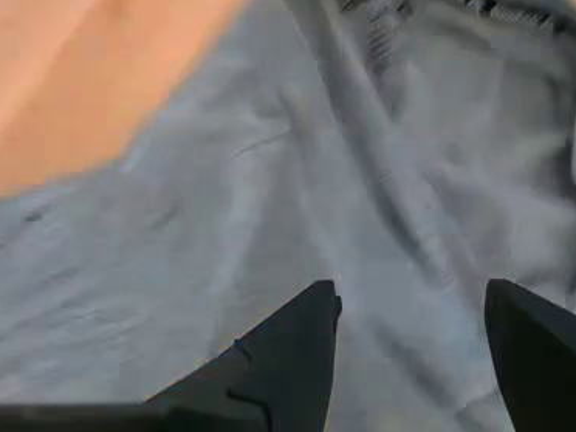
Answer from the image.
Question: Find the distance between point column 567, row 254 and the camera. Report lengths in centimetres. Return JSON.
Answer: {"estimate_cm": 18.0}

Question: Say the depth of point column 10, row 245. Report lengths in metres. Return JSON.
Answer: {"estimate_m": 0.191}

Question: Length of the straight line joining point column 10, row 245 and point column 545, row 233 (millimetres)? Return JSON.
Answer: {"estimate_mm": 195}

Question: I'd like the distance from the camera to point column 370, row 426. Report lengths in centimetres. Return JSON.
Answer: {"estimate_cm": 16.7}

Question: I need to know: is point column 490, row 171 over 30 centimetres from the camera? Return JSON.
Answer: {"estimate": false}

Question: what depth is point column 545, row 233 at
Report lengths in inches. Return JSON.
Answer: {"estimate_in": 7.1}

